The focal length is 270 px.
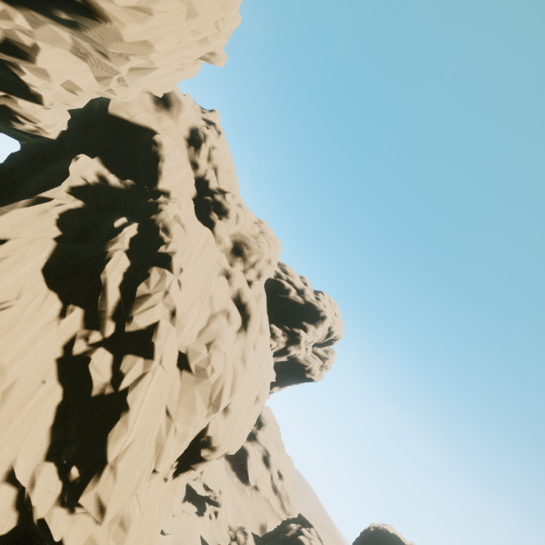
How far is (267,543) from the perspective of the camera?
5212cm

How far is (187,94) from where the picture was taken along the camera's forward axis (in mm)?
41969

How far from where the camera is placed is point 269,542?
184 ft

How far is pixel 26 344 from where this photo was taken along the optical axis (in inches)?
505

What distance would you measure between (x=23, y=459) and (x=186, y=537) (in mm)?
56785

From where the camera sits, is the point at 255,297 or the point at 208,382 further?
the point at 255,297

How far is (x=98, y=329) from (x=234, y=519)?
3359 inches

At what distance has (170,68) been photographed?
53.2 feet

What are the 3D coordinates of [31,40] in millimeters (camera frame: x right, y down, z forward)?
(-11593, -11143, 13086)

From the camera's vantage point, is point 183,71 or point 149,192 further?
point 183,71

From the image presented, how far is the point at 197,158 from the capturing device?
106ft

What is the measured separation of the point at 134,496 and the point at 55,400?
19.5 feet

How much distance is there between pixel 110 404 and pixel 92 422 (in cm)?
103

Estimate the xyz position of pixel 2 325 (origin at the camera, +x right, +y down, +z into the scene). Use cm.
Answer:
(-1198, 237, 1211)

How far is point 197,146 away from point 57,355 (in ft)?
88.2

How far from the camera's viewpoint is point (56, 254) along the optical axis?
1552cm

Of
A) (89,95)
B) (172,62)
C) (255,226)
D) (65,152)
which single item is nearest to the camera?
(172,62)

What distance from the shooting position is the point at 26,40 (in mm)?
13023

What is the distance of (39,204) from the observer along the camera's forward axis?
637 inches

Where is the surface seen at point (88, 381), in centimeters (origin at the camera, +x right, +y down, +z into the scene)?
(-960, 572, 1425)

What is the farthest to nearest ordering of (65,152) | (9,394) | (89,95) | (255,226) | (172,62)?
(255,226) → (65,152) → (89,95) → (172,62) → (9,394)

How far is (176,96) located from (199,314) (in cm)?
2541

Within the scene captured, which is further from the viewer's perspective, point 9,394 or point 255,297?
point 255,297
